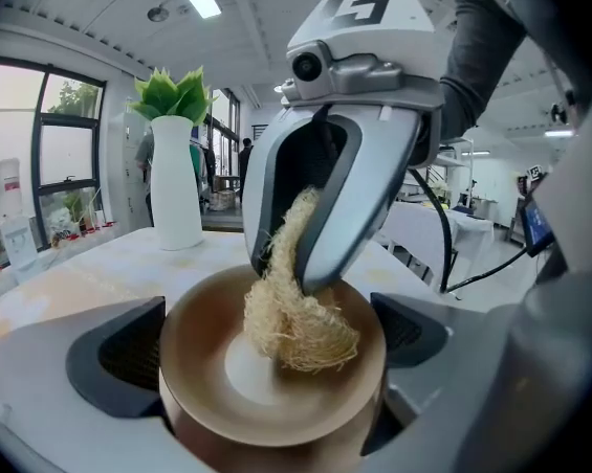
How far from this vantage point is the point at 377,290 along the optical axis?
0.587ft

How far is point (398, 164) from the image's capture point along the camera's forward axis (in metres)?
0.082

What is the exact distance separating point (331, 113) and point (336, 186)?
62 millimetres

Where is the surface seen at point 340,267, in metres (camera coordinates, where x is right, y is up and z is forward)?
(0.024, -0.017, 0.084)

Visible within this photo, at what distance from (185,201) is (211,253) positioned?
10.6 cm

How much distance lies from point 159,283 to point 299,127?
228 mm

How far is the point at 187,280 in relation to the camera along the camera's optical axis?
0.168 m

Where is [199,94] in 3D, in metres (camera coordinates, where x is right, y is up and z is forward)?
(-0.157, 0.240, 0.175)

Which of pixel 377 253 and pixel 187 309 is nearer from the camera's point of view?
pixel 187 309

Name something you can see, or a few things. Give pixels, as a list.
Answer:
- brown bowl (197, 313)

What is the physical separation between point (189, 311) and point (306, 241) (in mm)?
81

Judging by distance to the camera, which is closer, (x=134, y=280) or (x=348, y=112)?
(x=348, y=112)

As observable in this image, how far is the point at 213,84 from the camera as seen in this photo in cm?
174.8

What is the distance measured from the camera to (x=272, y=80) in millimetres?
1815

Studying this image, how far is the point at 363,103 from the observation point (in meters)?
0.084

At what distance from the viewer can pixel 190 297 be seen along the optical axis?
84 mm

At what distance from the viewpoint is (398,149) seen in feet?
0.270

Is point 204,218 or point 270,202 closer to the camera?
point 270,202
